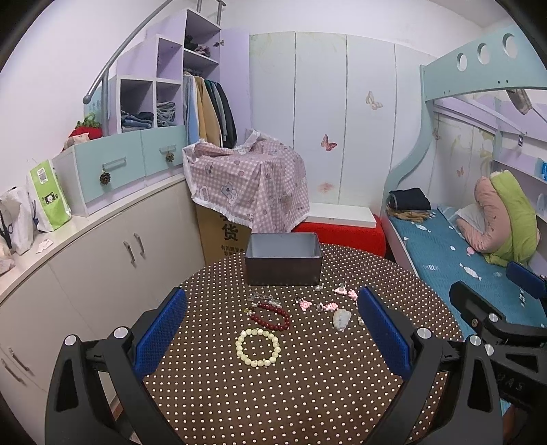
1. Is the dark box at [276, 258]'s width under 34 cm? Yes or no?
Yes.
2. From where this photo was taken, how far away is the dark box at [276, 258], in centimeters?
37.7 cm.
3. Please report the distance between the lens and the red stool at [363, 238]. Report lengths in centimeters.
141.0 cm.
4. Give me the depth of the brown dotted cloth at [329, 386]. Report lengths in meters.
0.216 m.
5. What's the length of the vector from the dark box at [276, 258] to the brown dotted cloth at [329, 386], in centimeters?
23.4 cm.
